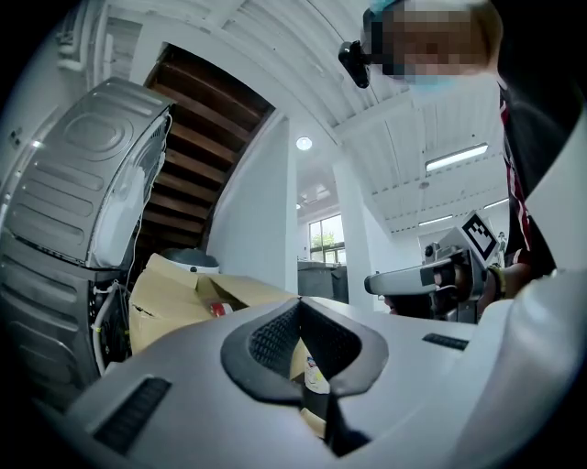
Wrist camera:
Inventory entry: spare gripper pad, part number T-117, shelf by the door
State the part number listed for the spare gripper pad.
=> The part number for the spare gripper pad is T-117.
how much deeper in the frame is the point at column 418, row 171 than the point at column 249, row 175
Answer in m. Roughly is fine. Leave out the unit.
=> 0.5
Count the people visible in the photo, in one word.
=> One
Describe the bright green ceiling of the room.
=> The ceiling is white, not bright green.
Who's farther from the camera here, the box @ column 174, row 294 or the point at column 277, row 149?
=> point at column 277, row 149
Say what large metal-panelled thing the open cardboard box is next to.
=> A grey appliance
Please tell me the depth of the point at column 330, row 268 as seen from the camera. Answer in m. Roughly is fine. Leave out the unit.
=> 1.1
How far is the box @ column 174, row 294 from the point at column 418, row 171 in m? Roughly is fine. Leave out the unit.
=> 3.5
